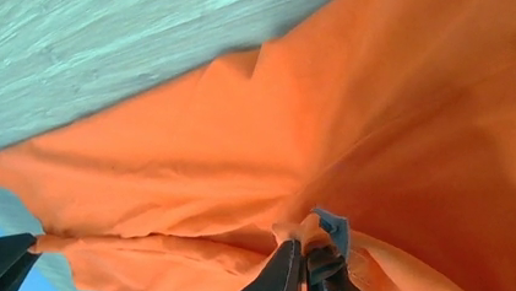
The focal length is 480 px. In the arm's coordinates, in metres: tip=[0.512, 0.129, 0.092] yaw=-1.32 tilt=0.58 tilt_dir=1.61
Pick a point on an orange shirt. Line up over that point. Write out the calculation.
Orange shirt: at (508, 116)
Where the gripper would land: (404, 127)
Gap right in the image ≈ 0.036 m
Gap up in the image ≈ 0.020 m
Image right, in the arm's axes = (cos(yaw), sin(yaw)) = (cos(-1.32), sin(-1.32)) = (0.248, -0.969)
Image up, in the arm's axes = (-sin(yaw), cos(yaw)) = (0.969, 0.248)
Move = gap right × image right + gap up × image up = 0.036 × (0.248, -0.969) + 0.020 × (0.969, 0.248) = (0.028, -0.030) m
Goal = tip + move = (0.512, 0.129) + (0.028, -0.030) = (0.540, 0.099) m
Length of the move = √(0.028² + (-0.030)²) = 0.041 m
Already lined up (within 0.02 m)? 0.041 ≥ 0.02, so no
